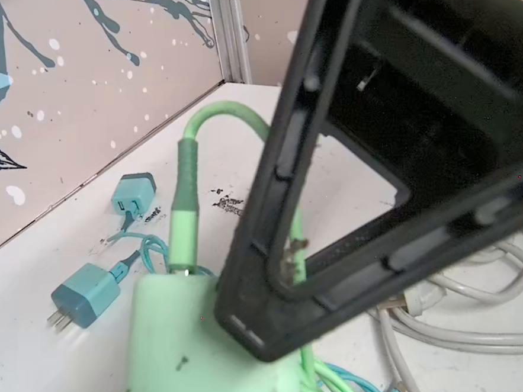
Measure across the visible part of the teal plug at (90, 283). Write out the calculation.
Physical size ≈ 4.3 cm
Edges: (77, 270), (110, 304)
Size in the image = √((110 - 77)² + (304 - 270)²) = 47 px
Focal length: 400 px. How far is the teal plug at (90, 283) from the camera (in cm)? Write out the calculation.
Depth = focal length × physical size / size in the image = 400 × 4.3 / 47 = 36.6 cm
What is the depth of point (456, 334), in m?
0.266
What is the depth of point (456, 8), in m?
0.067
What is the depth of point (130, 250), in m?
0.422
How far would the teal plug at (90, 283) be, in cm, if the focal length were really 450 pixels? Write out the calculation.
Depth = focal length × physical size / size in the image = 450 × 4.3 / 47 = 41.2 cm
